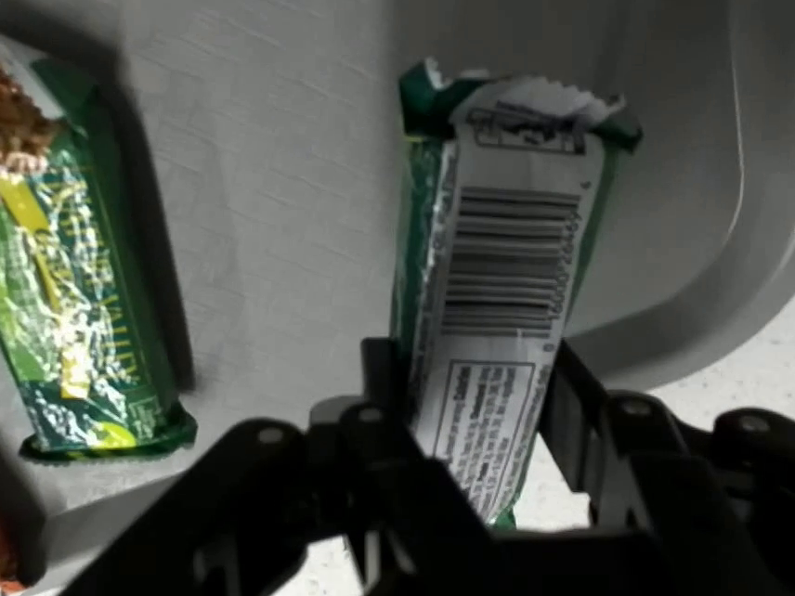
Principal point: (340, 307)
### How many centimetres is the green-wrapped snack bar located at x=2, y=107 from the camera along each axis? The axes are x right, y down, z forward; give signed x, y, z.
(-8.0, -4.7, 16.1)

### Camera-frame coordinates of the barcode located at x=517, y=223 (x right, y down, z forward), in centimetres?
(3.4, -1.6, 13.0)

